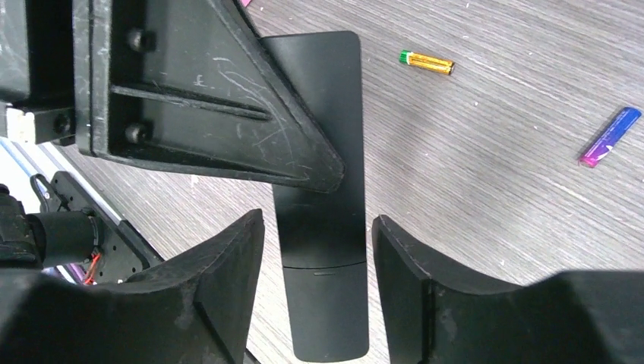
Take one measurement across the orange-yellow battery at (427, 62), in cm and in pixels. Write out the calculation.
Real span ~ 4.3 cm
Endpoints: (399, 55), (452, 68)
Apparent span = sqrt((452 - 399)**2 + (68 - 55)**2) = 55 px
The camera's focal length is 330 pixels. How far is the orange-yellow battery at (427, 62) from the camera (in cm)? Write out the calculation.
Depth = focal length * real span / apparent span = 330 * 4.3 / 55 = 25.8 cm
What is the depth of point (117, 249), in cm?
38.1
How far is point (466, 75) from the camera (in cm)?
25.4
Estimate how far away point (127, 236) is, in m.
0.385
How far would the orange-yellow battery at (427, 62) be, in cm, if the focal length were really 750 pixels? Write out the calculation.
Depth = focal length * real span / apparent span = 750 * 4.3 / 55 = 58.6 cm
